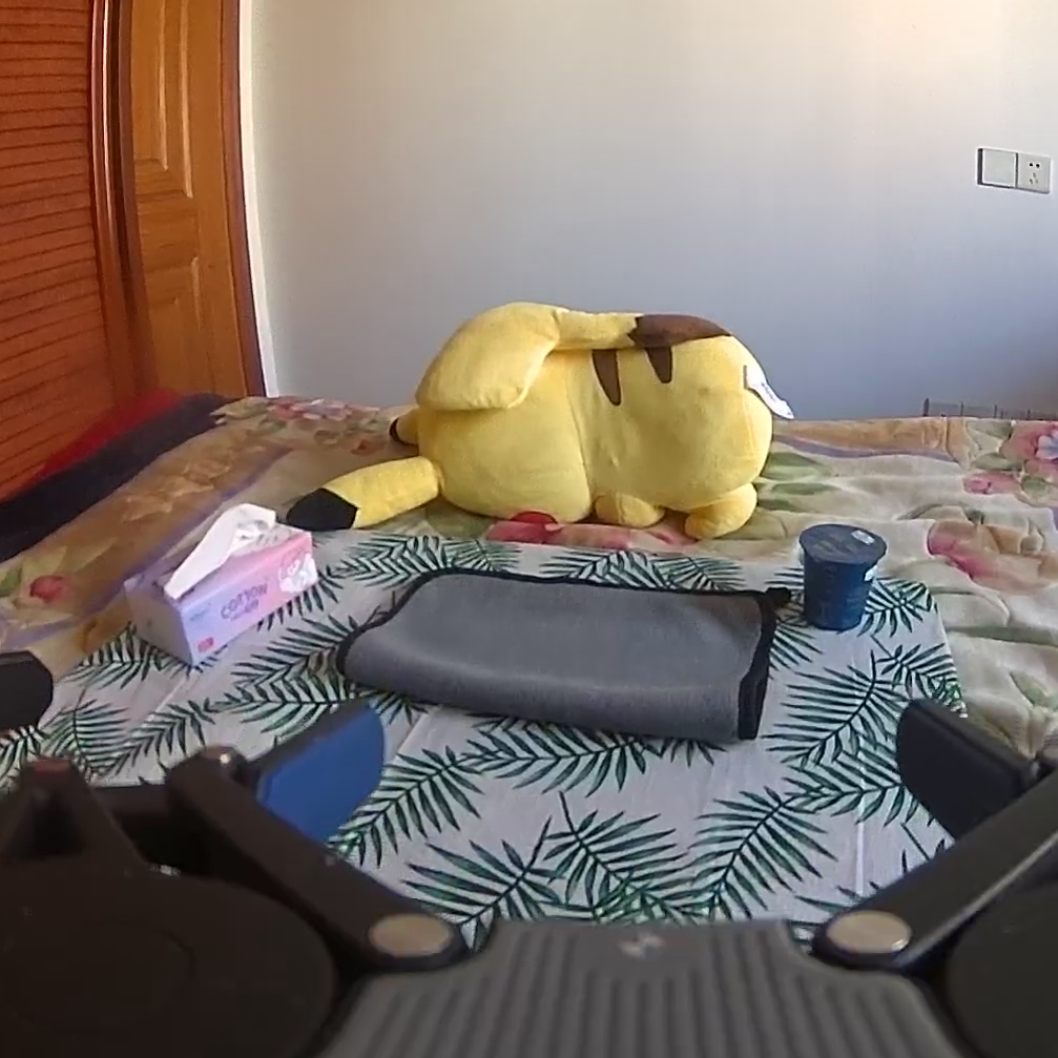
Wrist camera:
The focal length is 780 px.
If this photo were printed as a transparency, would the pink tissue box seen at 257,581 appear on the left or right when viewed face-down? Right.
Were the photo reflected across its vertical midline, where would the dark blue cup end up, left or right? Left.
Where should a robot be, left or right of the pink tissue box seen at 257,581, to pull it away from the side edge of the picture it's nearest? Right.
